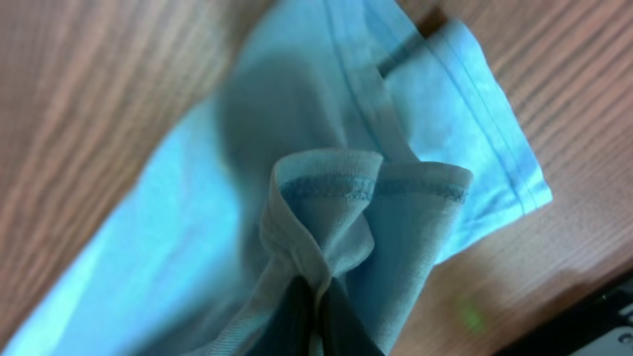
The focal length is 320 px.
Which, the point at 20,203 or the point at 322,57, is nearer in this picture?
the point at 322,57

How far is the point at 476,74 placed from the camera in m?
0.149

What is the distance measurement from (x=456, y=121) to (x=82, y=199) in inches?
7.95

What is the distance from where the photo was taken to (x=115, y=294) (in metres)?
0.208

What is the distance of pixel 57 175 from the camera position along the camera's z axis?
0.166 meters

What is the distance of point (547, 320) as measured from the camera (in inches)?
9.67

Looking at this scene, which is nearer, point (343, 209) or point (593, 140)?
point (343, 209)

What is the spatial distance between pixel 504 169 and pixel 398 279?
0.095 metres

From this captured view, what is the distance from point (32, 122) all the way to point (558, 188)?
287 millimetres

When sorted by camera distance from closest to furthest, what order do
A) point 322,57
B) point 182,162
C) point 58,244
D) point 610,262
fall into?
point 322,57, point 182,162, point 58,244, point 610,262

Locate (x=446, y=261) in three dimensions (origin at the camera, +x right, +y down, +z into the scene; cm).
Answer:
(9.0, 5.7, 21.6)

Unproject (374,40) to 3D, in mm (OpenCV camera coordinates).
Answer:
(27, -60, 141)

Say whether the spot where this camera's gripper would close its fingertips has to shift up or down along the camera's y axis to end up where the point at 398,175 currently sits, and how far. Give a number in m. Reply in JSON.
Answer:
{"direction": "up", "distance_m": 0.035}

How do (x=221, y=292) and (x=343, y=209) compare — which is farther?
(x=221, y=292)

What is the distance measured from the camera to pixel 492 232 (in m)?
0.207

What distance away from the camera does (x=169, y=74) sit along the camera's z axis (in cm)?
14.5

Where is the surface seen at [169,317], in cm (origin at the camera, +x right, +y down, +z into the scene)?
(-9.7, 9.6, 21.5)

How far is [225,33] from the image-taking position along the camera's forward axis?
138 mm

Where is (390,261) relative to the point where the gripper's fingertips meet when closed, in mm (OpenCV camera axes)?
(31, 0, 36)

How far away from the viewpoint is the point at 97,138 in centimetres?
15.7

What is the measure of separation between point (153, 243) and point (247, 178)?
0.242ft

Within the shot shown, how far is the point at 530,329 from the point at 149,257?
0.285 meters

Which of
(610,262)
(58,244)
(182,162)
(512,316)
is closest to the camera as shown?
(182,162)

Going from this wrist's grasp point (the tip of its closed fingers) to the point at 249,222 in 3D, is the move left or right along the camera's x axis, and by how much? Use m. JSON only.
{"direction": "left", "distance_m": 0.036}

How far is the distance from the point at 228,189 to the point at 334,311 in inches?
4.65

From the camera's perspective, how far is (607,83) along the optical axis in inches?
6.34

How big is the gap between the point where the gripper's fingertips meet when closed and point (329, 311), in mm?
27
